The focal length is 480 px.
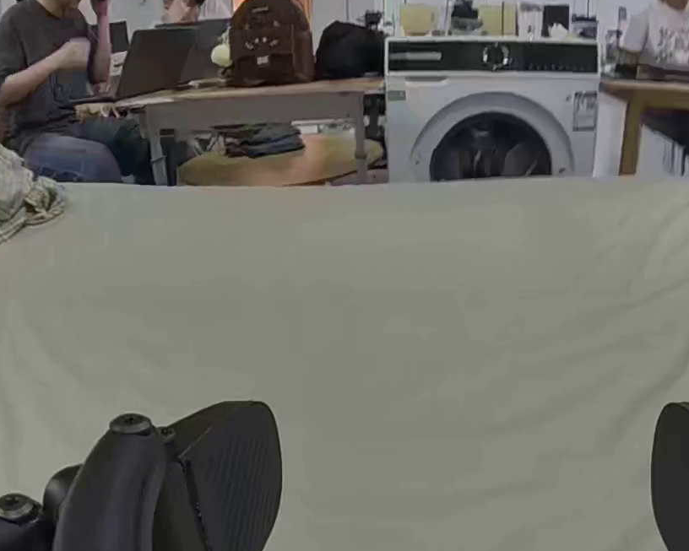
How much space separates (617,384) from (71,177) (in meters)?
1.563

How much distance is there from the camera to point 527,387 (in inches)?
14.49

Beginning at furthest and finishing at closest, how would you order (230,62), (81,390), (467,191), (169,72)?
(169,72), (230,62), (467,191), (81,390)

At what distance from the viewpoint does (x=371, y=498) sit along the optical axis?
301 millimetres

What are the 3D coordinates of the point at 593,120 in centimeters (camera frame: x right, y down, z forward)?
(65.7, -40.8, 110.9)

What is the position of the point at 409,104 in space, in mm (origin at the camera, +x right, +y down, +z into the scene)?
(164, -451, 1203)

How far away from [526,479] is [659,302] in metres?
0.275

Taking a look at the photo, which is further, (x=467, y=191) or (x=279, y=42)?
(x=279, y=42)

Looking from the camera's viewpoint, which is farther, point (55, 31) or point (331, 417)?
point (55, 31)

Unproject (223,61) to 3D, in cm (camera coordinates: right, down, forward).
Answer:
(-35.9, -56.9, 122.7)

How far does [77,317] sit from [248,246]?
261 millimetres

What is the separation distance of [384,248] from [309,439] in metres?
0.337

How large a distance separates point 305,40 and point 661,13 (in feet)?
5.509

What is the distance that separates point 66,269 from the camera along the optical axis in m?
0.647

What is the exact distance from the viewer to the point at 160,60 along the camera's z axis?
134.3 centimetres

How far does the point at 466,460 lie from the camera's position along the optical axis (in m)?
0.316

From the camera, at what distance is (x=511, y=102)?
1.138 m

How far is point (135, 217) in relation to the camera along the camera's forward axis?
84.3 cm

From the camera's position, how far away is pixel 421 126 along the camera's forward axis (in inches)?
48.30

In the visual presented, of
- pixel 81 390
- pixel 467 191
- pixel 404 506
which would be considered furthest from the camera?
pixel 467 191

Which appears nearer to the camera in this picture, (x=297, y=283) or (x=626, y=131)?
(x=297, y=283)

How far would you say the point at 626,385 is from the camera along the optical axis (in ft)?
1.126

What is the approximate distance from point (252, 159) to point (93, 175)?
0.609 meters
